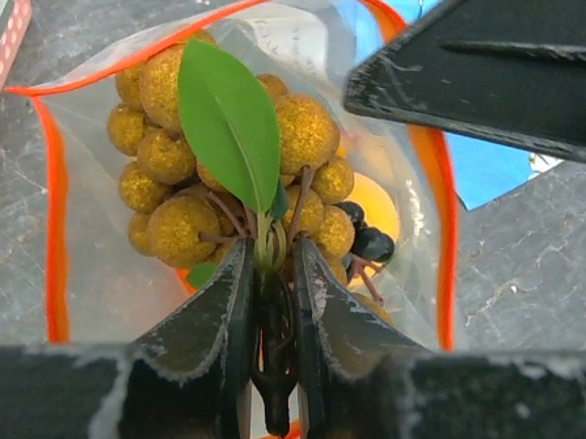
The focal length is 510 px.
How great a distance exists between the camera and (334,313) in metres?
0.092

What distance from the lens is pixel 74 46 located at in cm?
40.8

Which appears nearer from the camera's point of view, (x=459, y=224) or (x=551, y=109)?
(x=551, y=109)

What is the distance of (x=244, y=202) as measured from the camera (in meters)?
0.149

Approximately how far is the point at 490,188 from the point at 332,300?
40.7 cm

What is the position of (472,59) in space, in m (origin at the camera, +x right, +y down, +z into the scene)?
(0.048, -0.043, 0.136)

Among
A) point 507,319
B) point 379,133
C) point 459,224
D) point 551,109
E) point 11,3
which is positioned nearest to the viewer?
point 551,109

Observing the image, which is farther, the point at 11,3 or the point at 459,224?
the point at 459,224

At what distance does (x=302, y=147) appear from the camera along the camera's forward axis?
163 mm

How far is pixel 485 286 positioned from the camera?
42.6 cm

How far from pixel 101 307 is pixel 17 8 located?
0.760 feet

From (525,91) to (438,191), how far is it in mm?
44

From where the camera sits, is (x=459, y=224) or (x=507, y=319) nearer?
(x=507, y=319)

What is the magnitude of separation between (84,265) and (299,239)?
24.8 cm

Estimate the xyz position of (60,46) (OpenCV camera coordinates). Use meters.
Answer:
(-0.190, -0.142, 0.405)

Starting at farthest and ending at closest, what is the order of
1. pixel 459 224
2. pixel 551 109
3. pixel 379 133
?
1. pixel 459 224
2. pixel 379 133
3. pixel 551 109

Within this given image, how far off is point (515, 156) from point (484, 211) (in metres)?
0.076

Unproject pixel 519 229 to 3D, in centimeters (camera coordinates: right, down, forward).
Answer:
(20.1, 0.9, 45.8)

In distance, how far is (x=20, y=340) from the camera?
1.051 feet

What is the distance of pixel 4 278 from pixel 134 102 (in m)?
0.221

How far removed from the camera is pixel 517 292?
43.2 cm

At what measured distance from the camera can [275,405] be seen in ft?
0.403

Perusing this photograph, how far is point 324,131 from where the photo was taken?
164 mm
